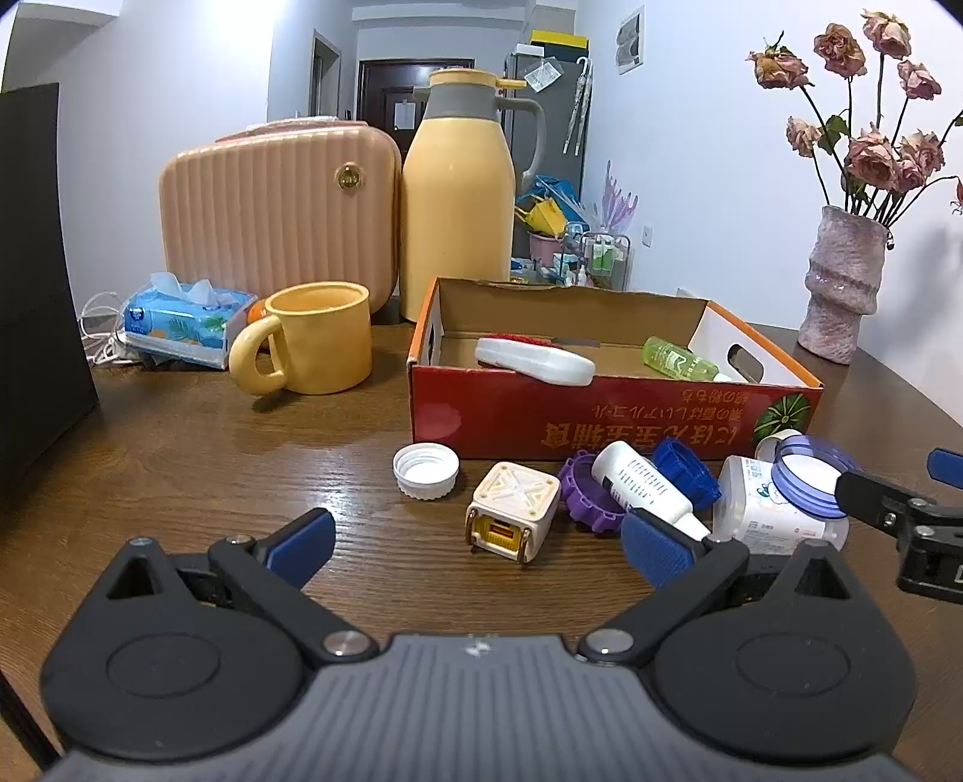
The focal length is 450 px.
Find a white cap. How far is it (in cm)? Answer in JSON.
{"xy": [426, 468], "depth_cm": 28.4}
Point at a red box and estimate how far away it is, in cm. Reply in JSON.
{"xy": [486, 414], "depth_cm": 28.9}
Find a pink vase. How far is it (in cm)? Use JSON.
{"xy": [844, 275], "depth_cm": 49.0}
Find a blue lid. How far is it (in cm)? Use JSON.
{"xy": [673, 460], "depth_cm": 26.1}
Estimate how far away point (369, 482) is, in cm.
28.4
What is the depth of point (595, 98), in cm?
233.4
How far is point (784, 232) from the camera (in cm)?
92.4
